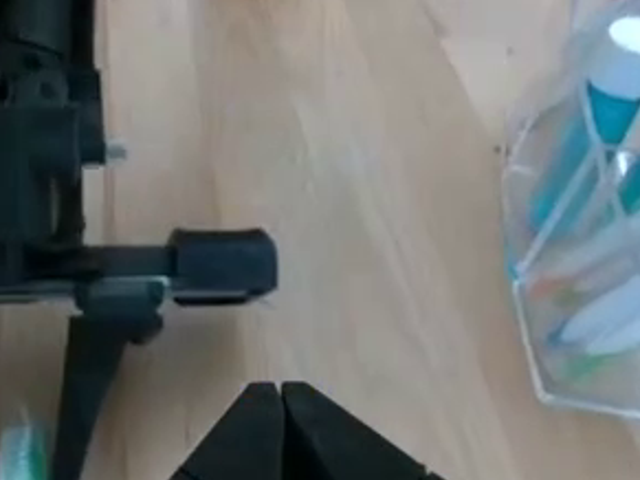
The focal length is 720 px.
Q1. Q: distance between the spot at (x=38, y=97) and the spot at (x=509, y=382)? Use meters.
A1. 0.201 meters

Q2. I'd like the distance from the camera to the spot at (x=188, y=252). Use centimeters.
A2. 22.4 centimeters

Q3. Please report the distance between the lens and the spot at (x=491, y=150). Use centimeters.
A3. 37.4 centimeters

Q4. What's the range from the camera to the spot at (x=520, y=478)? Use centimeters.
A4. 26.2 centimeters

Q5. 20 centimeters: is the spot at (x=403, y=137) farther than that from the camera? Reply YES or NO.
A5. YES

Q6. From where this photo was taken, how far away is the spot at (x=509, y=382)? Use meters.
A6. 0.287 meters

